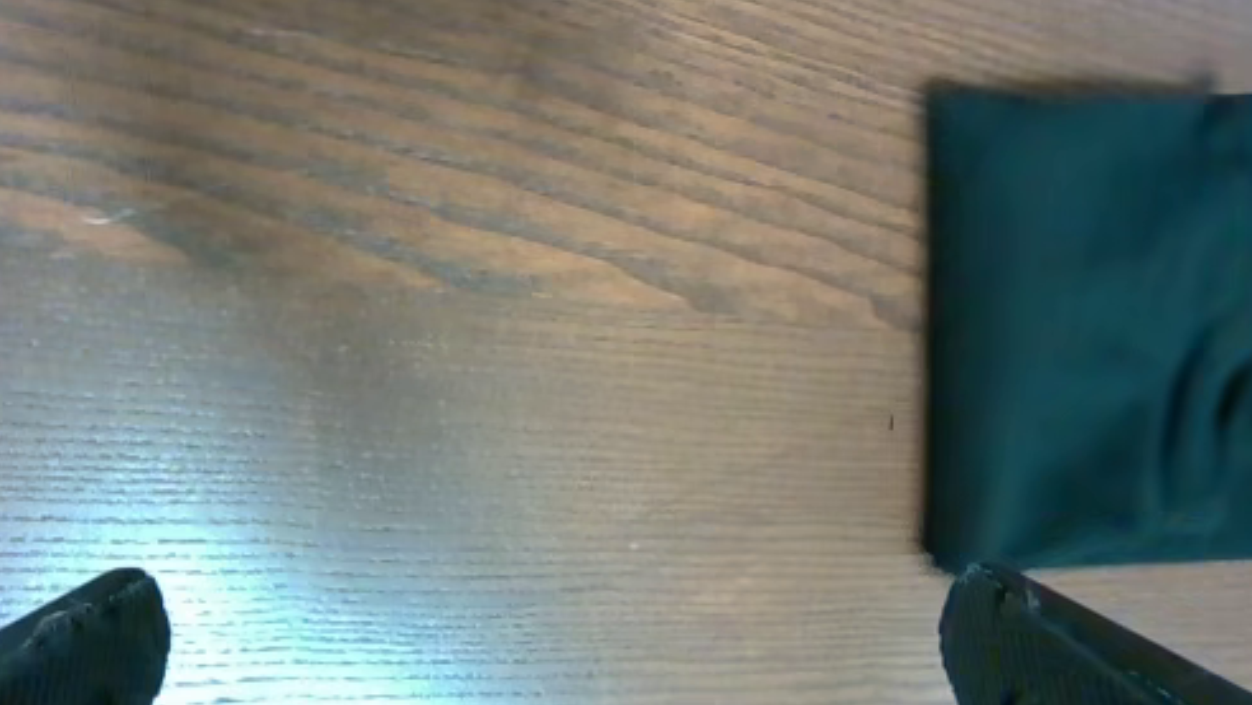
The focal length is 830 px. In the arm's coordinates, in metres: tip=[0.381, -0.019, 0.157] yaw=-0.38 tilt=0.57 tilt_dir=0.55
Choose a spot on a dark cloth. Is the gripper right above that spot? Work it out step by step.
Dark cloth: at (1148, 344)
Spot straight below the gripper: (356, 424)
Error right in the picture: about 0.318 m
Error up in the picture: about 0.024 m
Picture right, in the arm's axes = (cos(yaw), sin(yaw)) = (cos(-0.38), sin(-0.38)) = (0.929, -0.371)
Picture up, in the arm's axes = (-sin(yaw), cos(yaw)) = (0.371, 0.929)
Move = error right * picture right + error up * picture up = 0.318 * (0.929, -0.371) + 0.024 * (0.371, 0.929) = (0.304, -0.096) m
New position = tip + move = (0.381, -0.019) + (0.304, -0.096) = (0.685, -0.115) m
Distance to move = sqrt(0.304^2 + (-0.096)^2) = 0.319 m
Lined up (within 0.02 m)? 0.319 >= 0.02, so no
